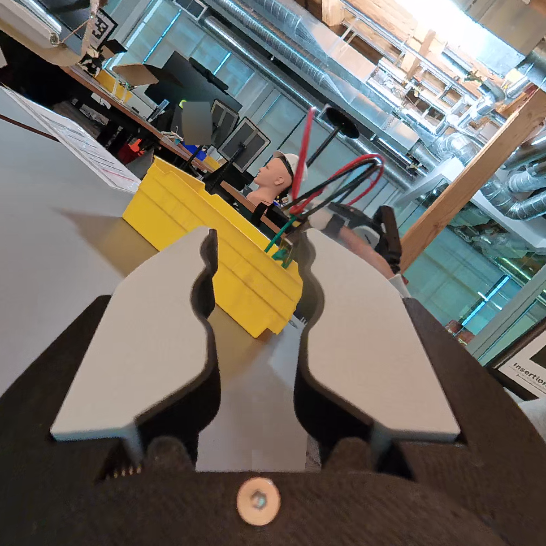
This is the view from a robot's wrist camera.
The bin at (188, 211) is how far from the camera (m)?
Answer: 0.499m.
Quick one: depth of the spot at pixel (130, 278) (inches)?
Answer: Looks like 3.9in.
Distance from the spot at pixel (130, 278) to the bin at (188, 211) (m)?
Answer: approx 0.417m
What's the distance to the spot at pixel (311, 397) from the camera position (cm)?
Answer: I'd say 7.3cm.
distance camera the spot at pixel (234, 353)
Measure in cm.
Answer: It's roughly 41.5cm from the lens.
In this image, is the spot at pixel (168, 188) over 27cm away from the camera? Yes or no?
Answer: Yes
